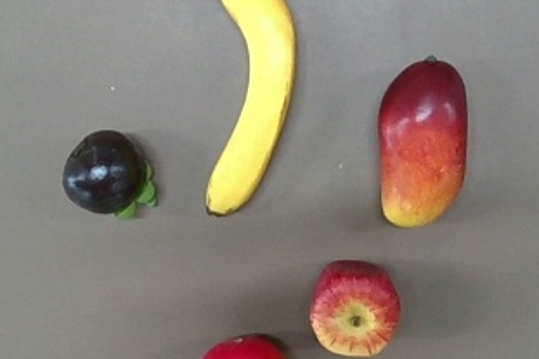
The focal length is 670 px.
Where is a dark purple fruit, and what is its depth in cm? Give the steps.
Location: (108, 176)
Edges: (63, 173), (151, 173)
Apparent span = 151 - 63 = 88 px
Real span ≈ 6.4 cm
Distance = focal length × real span / apparent span = 670 × 6.4 / 88 = 48.7 cm
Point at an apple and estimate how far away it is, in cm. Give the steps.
Location: (356, 302)
Edges: (355, 261), (355, 356)
Apparent span = 356 - 261 = 95 px
Real span ≈ 6.9 cm
Distance = focal length × real span / apparent span = 670 × 6.9 / 95 = 48.7 cm
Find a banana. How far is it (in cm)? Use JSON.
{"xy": [255, 4], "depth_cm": 48.0}
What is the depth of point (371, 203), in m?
0.527
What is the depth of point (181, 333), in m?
0.555
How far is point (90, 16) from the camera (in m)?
0.519
